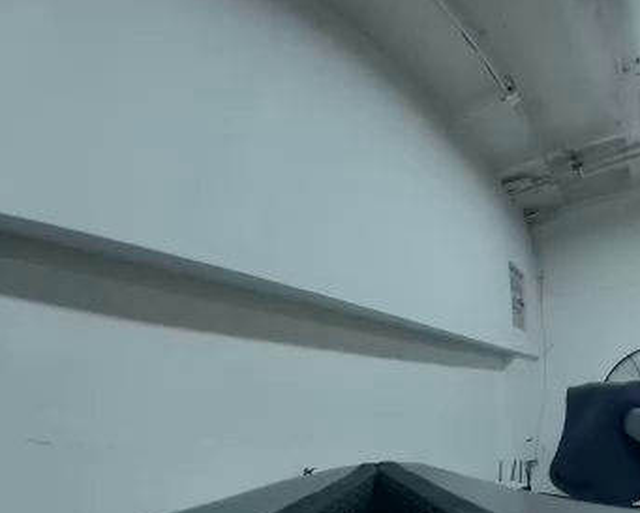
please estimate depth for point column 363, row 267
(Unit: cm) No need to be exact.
104 centimetres.

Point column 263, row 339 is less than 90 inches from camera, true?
Yes.

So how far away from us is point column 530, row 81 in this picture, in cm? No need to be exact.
156 centimetres.

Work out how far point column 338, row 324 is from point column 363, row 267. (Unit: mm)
251 millimetres.

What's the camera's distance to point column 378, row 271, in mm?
1073 millimetres.

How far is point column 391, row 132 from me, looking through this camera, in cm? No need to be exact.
140 centimetres.

